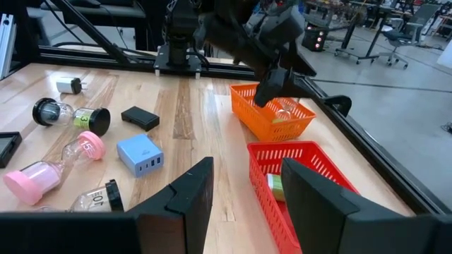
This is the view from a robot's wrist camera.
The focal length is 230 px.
Q: What's the spacing between the jaw tips and the red basket located at 267,152 (cm)? Reply in plain English.
A: 23.2cm, roughly.
Q: What's the spacing between the jaw tips and the orange basket located at 256,116 (cm)? Reply in plain English.
A: 30.8cm, roughly.
Q: What's the spacing between the jaw tips and the pink timer (cm)? Reply in plain English.
A: 26.6cm, roughly.
Q: What's the spacing between the jaw tips and the blue block (cm)? Reply in plain English.
A: 24.8cm, roughly.
